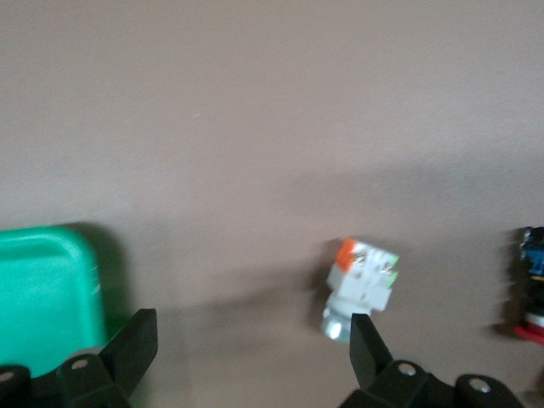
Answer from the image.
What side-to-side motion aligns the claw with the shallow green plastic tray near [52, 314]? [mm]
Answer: left by 144 mm
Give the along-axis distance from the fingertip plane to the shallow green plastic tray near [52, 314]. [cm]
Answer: ~6.1 cm
